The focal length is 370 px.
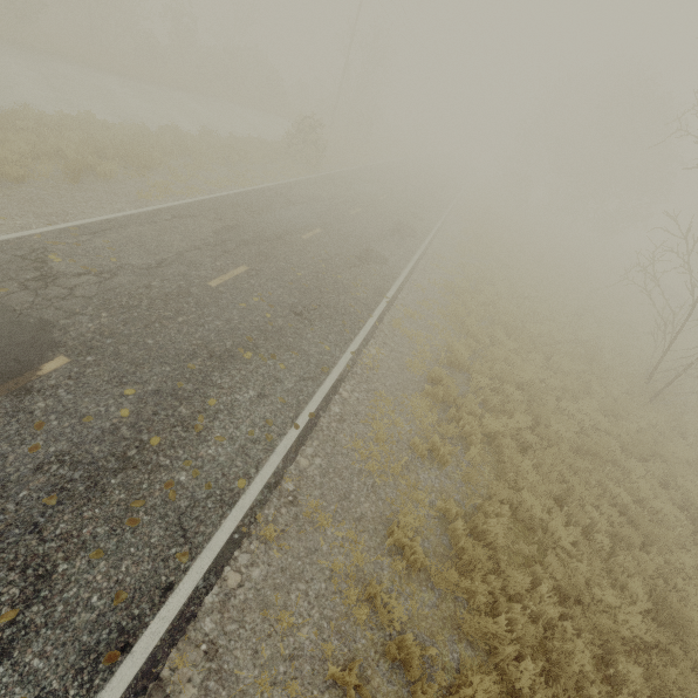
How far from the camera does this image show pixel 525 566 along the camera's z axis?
21.5ft

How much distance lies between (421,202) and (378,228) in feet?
32.2

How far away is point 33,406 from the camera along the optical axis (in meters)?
5.26

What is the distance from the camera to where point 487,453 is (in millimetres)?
8396

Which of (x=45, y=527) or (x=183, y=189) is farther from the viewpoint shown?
(x=183, y=189)

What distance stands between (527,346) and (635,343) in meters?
9.35

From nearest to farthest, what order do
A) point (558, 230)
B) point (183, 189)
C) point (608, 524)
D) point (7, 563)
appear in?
1. point (7, 563)
2. point (608, 524)
3. point (183, 189)
4. point (558, 230)

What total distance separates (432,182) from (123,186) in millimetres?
27910

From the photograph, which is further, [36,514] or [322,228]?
[322,228]

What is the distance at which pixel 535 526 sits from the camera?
7.18 meters

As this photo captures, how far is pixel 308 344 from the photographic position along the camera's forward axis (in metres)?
8.62

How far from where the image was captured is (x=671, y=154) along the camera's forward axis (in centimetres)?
3356

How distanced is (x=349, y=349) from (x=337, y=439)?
271cm

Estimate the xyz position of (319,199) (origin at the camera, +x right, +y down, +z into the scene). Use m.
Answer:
(-1.35, -6.87, 17.30)

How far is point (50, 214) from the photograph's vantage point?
9.38 meters

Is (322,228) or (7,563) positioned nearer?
(7,563)

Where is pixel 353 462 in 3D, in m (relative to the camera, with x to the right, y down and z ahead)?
(0.08, 2.01, 6.66)

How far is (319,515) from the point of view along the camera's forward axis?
575 cm

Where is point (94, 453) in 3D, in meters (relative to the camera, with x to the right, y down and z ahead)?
(-3.37, 1.39, 5.07)

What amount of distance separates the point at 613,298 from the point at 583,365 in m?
14.8

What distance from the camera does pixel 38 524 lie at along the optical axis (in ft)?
14.1

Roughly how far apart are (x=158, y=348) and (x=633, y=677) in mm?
9066

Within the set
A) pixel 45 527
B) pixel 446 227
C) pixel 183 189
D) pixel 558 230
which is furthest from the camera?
pixel 558 230
